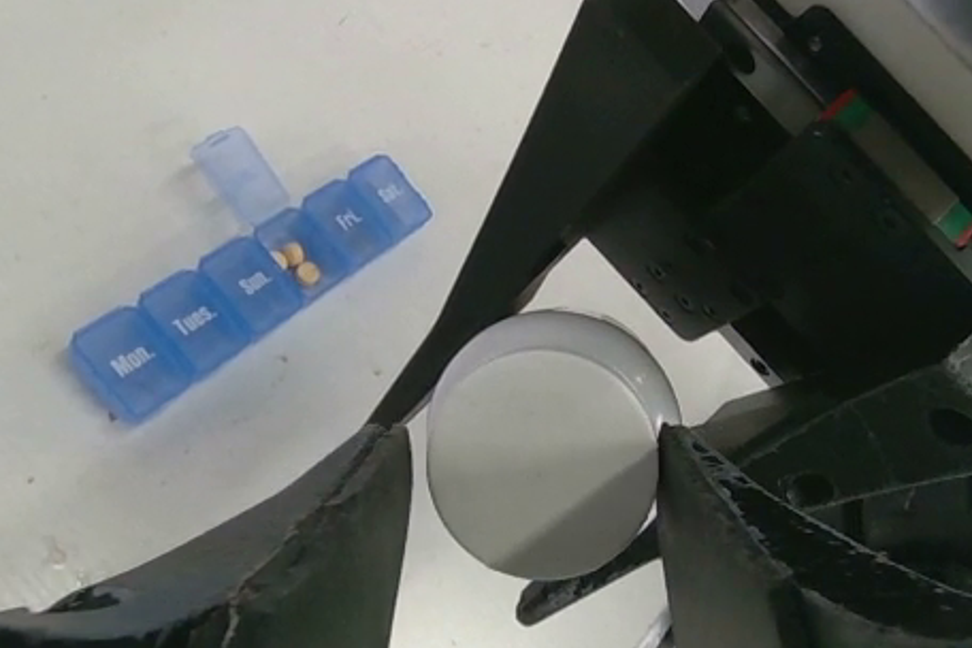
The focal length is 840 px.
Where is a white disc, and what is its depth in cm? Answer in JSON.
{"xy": [551, 408], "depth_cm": 13.7}
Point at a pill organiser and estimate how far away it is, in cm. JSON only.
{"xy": [199, 316], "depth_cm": 32.4}
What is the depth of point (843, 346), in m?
0.158
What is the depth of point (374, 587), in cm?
11.5
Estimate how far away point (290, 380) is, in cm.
36.0
